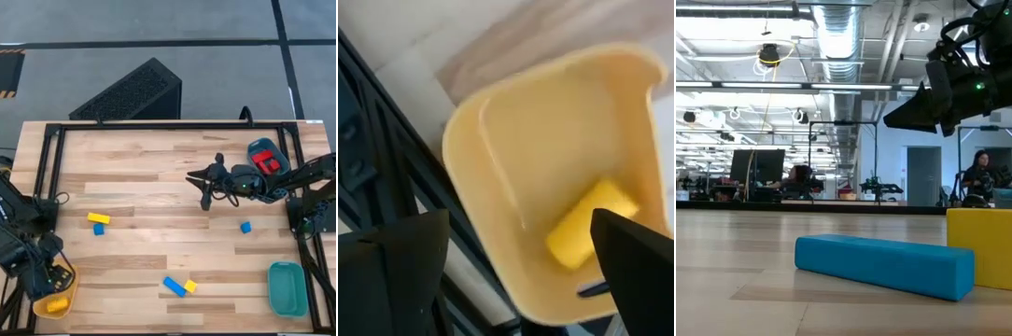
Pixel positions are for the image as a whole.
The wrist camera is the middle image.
How far in front of the tool tip does the yellow oval tray at (499, 140) sit along the gripper's pointing direction, ignoring sideways offset? In mm, please. No need to be exact.
103 mm
How far above or below the gripper's pointing line does the yellow oval tray at (499, 140) sit in the in-hand camera? In mm, please. No need to be exact.
up: 5 mm
How much do the fingers need to go left or right to get in line with the yellow oval tray at (499, 140)? In mm, please. No need to be exact.
left: 7 mm
